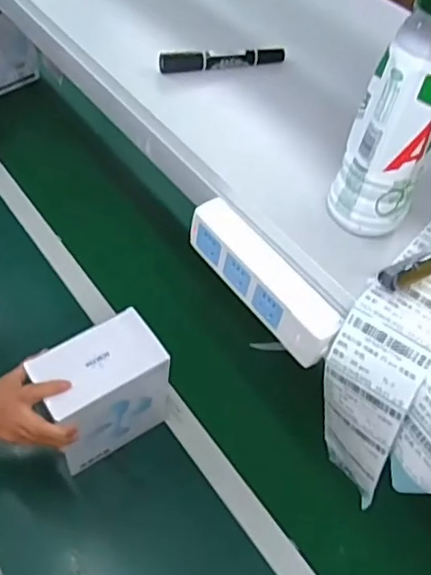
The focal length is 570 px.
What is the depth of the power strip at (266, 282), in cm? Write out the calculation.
Edge pixels: (193, 213), (328, 349)
Real span parallel to the image plane ~ 17.0 cm
Apparent span = sqrt((328 - 193)**2 + (349 - 213)**2) = 192 px
Depth = focal length * real span / apparent span = 570 * 17.0 / 192 = 50.5 cm
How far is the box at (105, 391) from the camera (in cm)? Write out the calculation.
Edge pixels: (50, 417), (169, 355)
Real span parallel to the image plane ~ 18.4 cm
Apparent span = sqrt((169 - 50)**2 + (417 - 355)**2) = 134 px
Depth = focal length * real span / apparent span = 570 * 18.4 / 134 = 78.3 cm
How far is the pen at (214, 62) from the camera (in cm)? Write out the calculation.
Edge pixels: (158, 63), (285, 58)
Real span parallel to the image plane ~ 13.9 cm
Apparent span = sqrt((285 - 158)**2 + (63 - 58)**2) = 127 px
Depth = focal length * real span / apparent span = 570 * 13.9 / 127 = 62.4 cm
